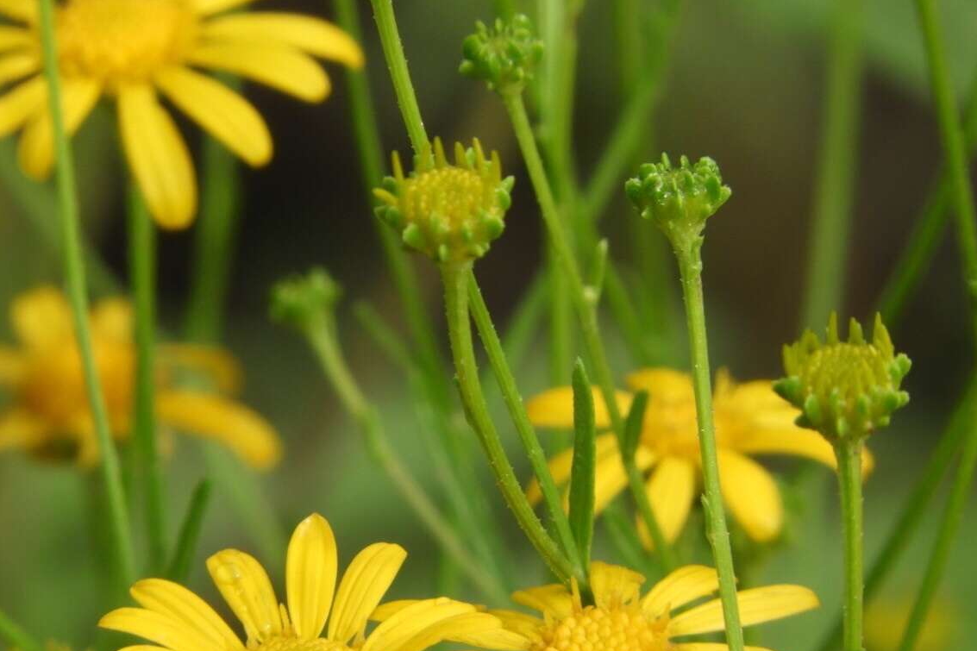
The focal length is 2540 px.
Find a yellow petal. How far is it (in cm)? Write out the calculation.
Location: (287, 34)
Opposite edges: (203, 24), (360, 46)
Size in pixels = sqrt((360 - 203)^2 + (46 - 24)^2) = 159 px
Real size ≈ 1.2 cm
Depth = focal length * real size / size in pixels = 2540 * 1.2 / 159 = 19.2 cm
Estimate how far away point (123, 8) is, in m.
0.193
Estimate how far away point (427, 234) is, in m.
0.143
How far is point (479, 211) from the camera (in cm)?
14.3
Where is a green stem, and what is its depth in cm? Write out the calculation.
Location: (147, 377)
Opposite edges: (135, 186), (154, 570)
Size in pixels = sqrt((154 - 135)^2 + (570 - 186)^2) = 384 px
Real size ≈ 2.7 cm
Depth = focal length * real size / size in pixels = 2540 * 2.7 / 384 = 17.9 cm
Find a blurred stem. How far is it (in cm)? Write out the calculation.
Location: (581, 312)
Opposite edges: (510, 92), (663, 558)
Size in pixels = sqrt((663 - 510)^2 + (558 - 92)^2) = 490 px
Real size ≈ 3.0 cm
Depth = focal length * real size / size in pixels = 2540 * 3.0 / 490 = 15.6 cm
